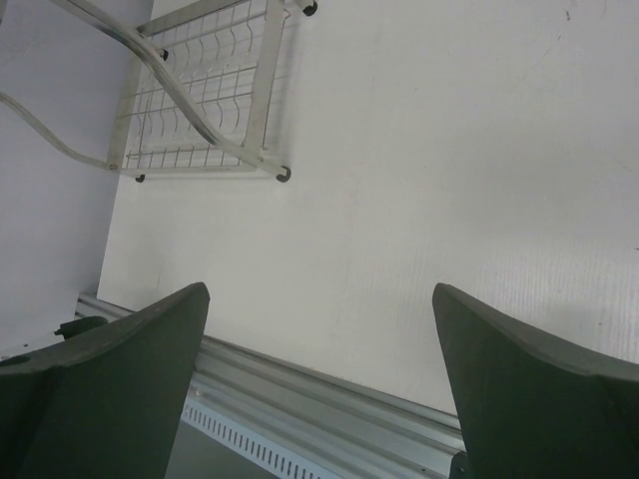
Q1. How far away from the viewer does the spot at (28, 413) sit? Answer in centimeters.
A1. approximately 6.1 cm

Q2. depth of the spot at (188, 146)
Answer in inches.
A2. approximately 27.9 in

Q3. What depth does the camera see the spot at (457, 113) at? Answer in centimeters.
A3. approximately 43.2 cm

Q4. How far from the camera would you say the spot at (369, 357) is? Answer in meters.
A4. approximately 0.449 m

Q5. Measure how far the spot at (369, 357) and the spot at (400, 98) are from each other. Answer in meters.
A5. approximately 0.314 m

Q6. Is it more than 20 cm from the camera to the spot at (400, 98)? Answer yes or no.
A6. yes

